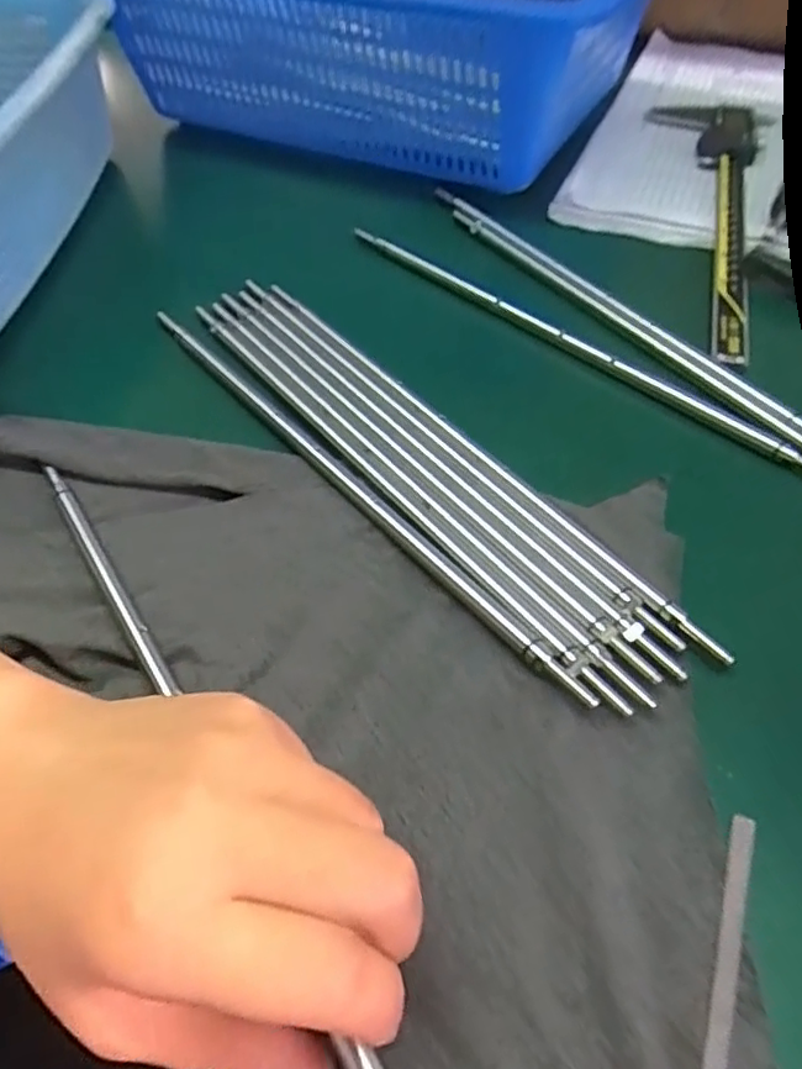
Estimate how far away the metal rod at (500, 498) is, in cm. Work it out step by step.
Opposite edges: (268, 289), (728, 665)
Real size ≈ 24.5 cm
Apparent size = sqrt((728 - 268)^2 + (665 - 289)^2) = 594 px
Focal length ≈ 720 px
Distance = focal length * real size / apparent size = 720 * 24.5 / 594 = 29.7 cm
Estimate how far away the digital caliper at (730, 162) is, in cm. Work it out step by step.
Opposite edges: (716, 106), (716, 360)
Real size ≈ 14.6 cm
Apparent size = 360 - 106 = 254 px
Distance = focal length * real size / apparent size = 720 * 14.6 / 254 = 41.4 cm
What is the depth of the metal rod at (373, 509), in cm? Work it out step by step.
Opposite edges: (158, 311), (593, 707)
Real size ≈ 23.5 cm
Apparent size = sqrt((593 - 158)^2 + (707 - 311)^2) = 588 px
Distance = focal length * real size / apparent size = 720 * 23.5 / 588 = 28.8 cm
